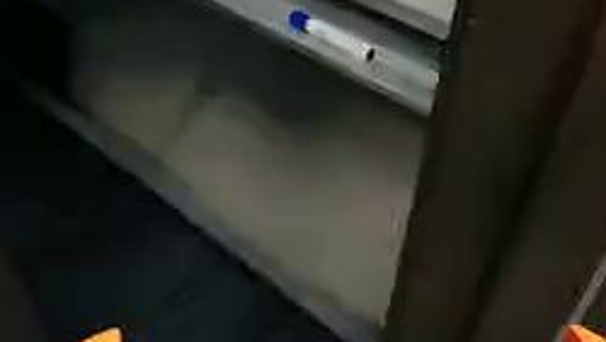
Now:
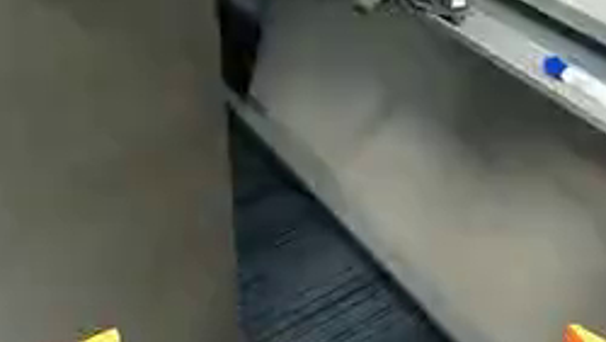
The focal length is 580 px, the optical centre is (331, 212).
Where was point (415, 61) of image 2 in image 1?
[212, 39]
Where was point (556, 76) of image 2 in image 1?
[301, 29]
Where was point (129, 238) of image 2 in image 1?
out of view
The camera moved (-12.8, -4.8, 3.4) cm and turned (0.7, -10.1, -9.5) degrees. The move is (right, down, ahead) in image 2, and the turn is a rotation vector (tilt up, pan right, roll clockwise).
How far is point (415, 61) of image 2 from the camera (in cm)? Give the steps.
In image 1: (212, 39)
Lens distortion: small
With the camera's turn undone = (212, 39) rotated by (-0.7, 10.1, 9.5) degrees = (344, 41)
Shift in x = 344 − 415 = -71 px
Pixels from centre = 344 − 331 = 13 px
Depth = (focal length × move right − pixels from centre × move ahead) ÷ shift = (580 × (-12.8) − 13 × 3.4) ÷ (-71) = (-7424 − 44.2) ÷ (-71) = -7468.2 ÷ (-71) = 105.2 cm
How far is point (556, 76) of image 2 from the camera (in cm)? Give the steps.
In image 1: (301, 29)
Lens distortion: small
With the camera's turn undone = (301, 29) rotated by (-0.7, 10.1, 9.5) degrees = (434, 41)
Shift in x = 434 − 556 = -122 px
Pixels from centre = 434 − 331 = 103 px
Depth = (focal length × move right − pixels from centre × move ahead) ÷ shift = (580 × (-12.8) − 103 × 3.4) ÷ (-122) = (-7424 − 350.2) ÷ (-122) = -7774.2 ÷ (-122) = 63.7 cm
